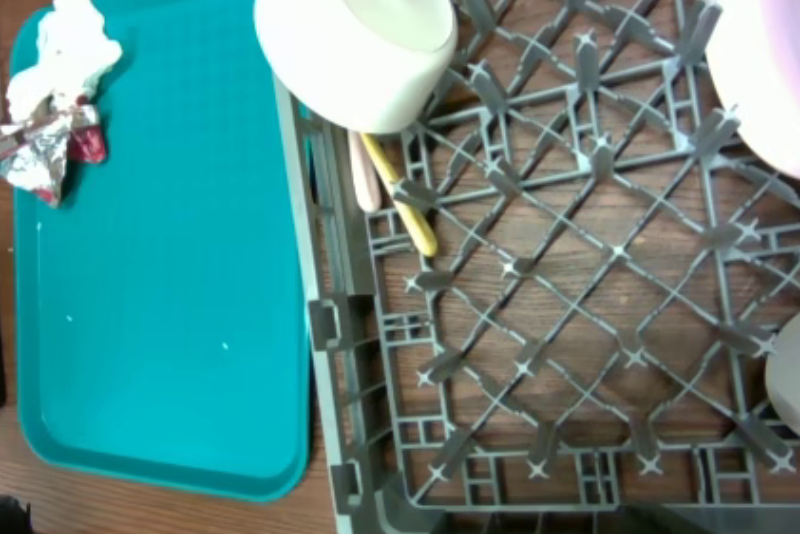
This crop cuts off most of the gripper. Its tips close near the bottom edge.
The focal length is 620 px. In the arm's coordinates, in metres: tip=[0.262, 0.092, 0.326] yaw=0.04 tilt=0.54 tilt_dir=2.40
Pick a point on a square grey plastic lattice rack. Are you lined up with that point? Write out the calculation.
Square grey plastic lattice rack: pixel (538, 362)
Going straight down, the gripper lands at: (522, 332)
Error right in the image ≈ 0.011 m
Error up in the image ≈ -0.018 m
Image right, in the arm's axes = (cos(yaw), sin(yaw)) = (cos(0.04), sin(0.04)) = (0.999, 0.040)
Image up, in the arm's axes = (-sin(yaw), cos(yaw)) = (-0.040, 0.999)
Move = error right · image right + error up · image up = 0.011 · (0.999, 0.040) + (-0.018) · (-0.040, 0.999) = (0.012, -0.018) m
Goal = tip + move = (0.262, 0.092) + (0.012, -0.018) = (0.274, 0.074) m
Distance to move = √(0.012² + (-0.018)²) = 0.022 m
Lined up (within 0.02 m)? 0.022 ≥ 0.02, so no
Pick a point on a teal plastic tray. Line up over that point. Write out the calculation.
Teal plastic tray: pixel (162, 333)
Going straight down, the gripper lands at: (522, 332)
Error right in the image ≈ -0.290 m
Error up in the image ≈ -0.015 m
Image right, in the arm's axes = (cos(yaw), sin(yaw)) = (cos(0.04), sin(0.04)) = (0.999, 0.040)
Image up, in the arm's axes = (-sin(yaw), cos(yaw)) = (-0.040, 0.999)
Move = error right · image right + error up · image up = -0.290 · (0.999, 0.040) + (-0.015) · (-0.040, 0.999) = (-0.289, -0.027) m
Goal = tip + move = (0.262, 0.092) + (-0.289, -0.027) = (-0.027, 0.065) m
Distance to move = √((-0.289)² + (-0.027)²) = 0.290 m
Lined up already (within 0.02 m)? 0.290 ≥ 0.02, so no
